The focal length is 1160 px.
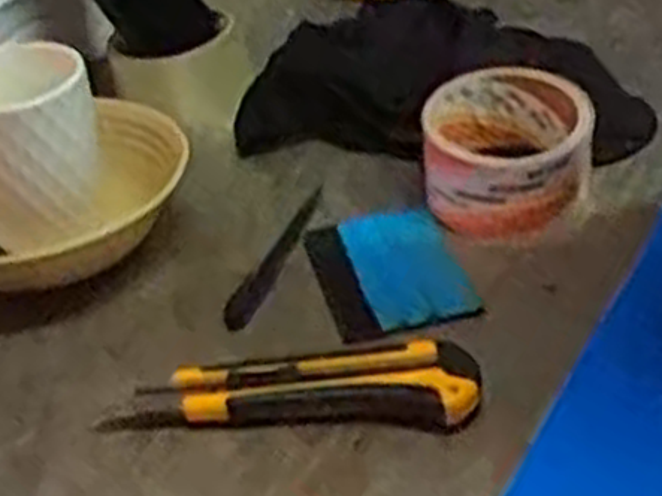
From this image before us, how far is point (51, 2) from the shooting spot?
80.3 centimetres

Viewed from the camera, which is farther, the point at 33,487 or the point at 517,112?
the point at 517,112

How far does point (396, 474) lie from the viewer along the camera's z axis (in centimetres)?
48.4

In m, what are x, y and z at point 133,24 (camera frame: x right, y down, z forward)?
(-0.129, -0.146, 0.755)

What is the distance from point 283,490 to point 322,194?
8.82 inches

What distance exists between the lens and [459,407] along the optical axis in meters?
0.501

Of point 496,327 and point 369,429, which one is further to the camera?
point 496,327

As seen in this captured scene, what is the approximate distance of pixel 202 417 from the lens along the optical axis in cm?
51.5

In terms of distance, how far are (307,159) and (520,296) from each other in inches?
7.39

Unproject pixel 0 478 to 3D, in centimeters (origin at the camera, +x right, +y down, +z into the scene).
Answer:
(-14.8, 10.4, 51.4)

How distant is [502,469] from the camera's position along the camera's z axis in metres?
0.490

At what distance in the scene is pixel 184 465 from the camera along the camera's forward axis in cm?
49.9

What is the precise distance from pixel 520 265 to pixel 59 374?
0.236m

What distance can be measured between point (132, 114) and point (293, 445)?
23.4cm

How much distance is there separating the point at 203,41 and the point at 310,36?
0.239 ft

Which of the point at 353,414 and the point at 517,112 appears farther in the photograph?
the point at 517,112

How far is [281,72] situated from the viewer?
2.509ft

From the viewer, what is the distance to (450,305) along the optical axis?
1.884 ft

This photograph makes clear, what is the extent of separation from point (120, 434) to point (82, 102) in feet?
0.618

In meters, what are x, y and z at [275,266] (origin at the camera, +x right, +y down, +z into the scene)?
(-0.030, 0.010, 0.619)

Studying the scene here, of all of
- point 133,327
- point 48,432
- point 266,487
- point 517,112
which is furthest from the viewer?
point 517,112

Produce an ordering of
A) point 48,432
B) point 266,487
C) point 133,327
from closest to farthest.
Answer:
point 266,487 < point 48,432 < point 133,327

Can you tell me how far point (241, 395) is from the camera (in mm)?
516
